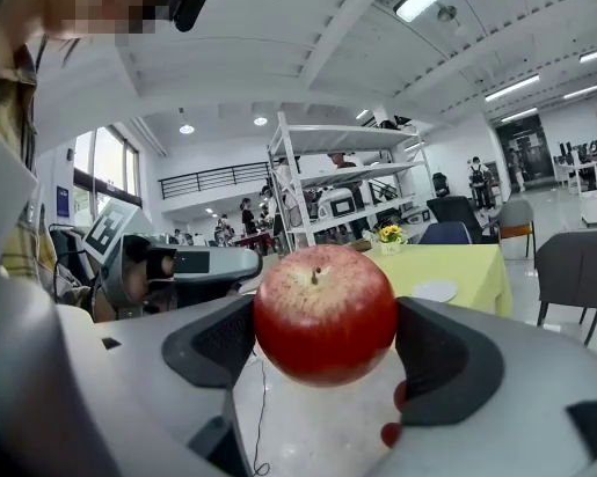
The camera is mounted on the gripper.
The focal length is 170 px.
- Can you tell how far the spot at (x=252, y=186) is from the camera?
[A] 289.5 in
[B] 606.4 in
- A
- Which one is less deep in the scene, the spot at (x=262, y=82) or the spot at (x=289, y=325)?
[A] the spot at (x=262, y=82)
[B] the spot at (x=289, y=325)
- B
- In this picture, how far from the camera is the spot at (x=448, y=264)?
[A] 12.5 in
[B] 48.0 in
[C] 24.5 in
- C
